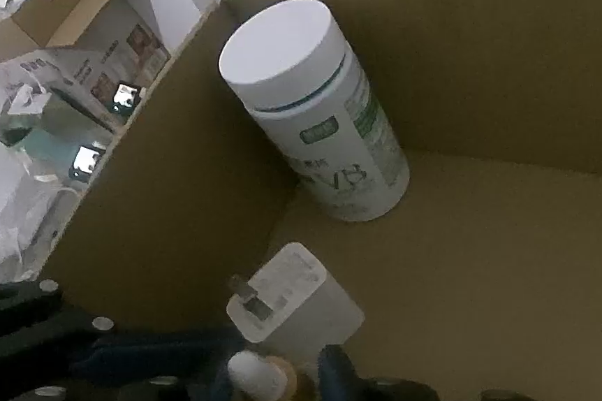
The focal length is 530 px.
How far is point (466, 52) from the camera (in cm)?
19.7
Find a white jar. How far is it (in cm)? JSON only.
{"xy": [291, 64], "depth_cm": 19.1}
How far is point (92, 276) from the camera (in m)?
0.207
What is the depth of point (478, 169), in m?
0.252
